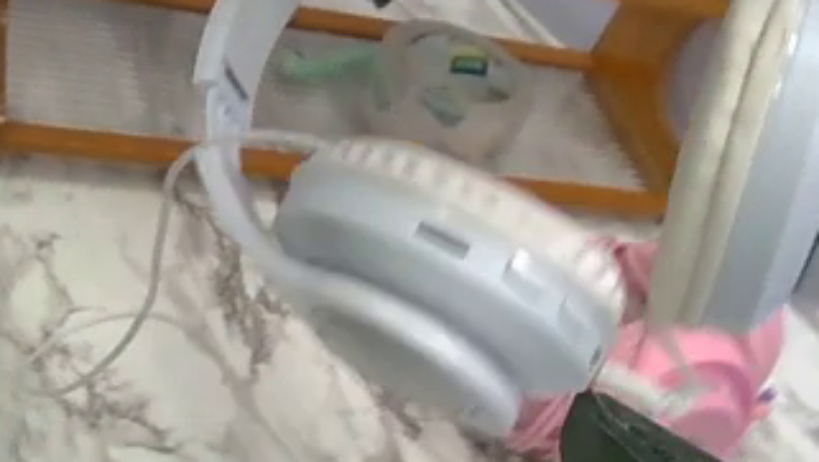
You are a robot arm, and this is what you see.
Prompt: Suppose the white headphones located at (457, 289) is moved to where the pink headphones located at (723, 371) now sits. Which way does it go in the image, right or left?
Response: right

Prompt: Making a collage where they overlap and the real depth order is kept, which of the white headphones located at (457, 289) or the pink headphones located at (723, 371) goes in front?
Response: the white headphones

Prompt: With only the camera's flash as light, would the white headphones located at (457, 289) receive more flash light than the pink headphones located at (723, 371)?
Response: yes

Prompt: Which way must the camera pan, left or right, for the pink headphones located at (723, 371) to leave the frame without ever passing the middle?
Response: left

